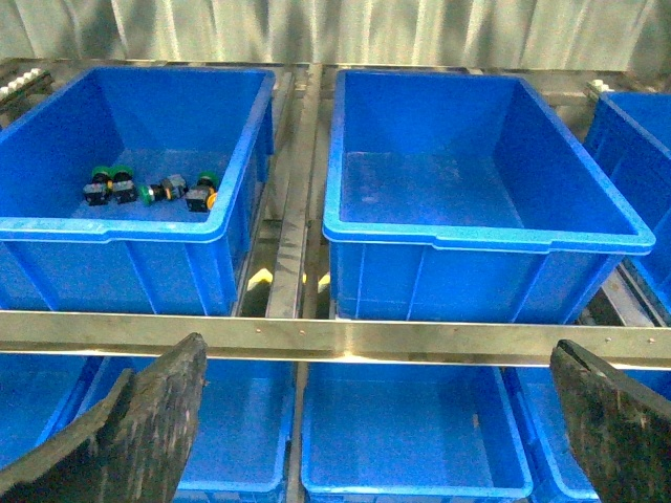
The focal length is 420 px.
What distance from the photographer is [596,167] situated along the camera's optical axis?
1.765 feet

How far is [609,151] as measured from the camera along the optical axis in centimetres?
75.2

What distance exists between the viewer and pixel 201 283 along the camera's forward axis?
0.490 meters

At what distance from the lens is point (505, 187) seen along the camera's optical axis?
799mm

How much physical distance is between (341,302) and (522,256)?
21.5 cm

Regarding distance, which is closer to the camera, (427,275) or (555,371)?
(555,371)

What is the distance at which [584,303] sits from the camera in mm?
505

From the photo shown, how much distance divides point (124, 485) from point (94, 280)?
1.625ft

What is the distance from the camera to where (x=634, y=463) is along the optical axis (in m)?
0.077

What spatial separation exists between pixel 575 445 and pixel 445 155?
887 mm

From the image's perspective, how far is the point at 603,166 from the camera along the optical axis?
77.2 centimetres

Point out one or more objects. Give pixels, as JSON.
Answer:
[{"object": "blue crate", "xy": [127, 224]}, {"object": "yellow-orange cap", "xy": [212, 198]}]

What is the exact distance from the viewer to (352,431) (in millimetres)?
874

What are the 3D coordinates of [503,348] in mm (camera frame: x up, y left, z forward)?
(-106, -196, 486)

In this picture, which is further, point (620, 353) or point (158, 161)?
point (158, 161)

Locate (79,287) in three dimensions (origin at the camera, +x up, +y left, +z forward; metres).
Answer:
(-0.037, 0.310, 0.502)

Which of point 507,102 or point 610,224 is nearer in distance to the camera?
point 610,224

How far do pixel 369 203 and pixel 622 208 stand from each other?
0.391 meters
